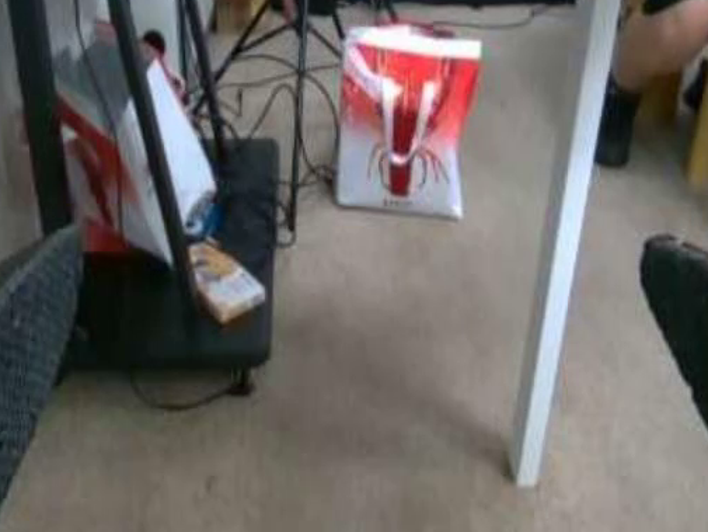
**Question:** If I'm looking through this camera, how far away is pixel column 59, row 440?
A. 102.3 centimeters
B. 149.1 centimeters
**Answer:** A

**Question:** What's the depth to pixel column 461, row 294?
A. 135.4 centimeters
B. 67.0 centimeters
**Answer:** A

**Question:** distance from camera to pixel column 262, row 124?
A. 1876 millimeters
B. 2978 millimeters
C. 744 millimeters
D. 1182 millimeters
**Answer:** A

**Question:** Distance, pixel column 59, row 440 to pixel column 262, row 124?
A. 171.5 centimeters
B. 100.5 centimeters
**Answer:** B

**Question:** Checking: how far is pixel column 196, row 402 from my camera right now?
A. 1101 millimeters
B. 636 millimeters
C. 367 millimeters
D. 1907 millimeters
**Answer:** A

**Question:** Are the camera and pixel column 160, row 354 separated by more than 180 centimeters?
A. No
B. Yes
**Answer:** A

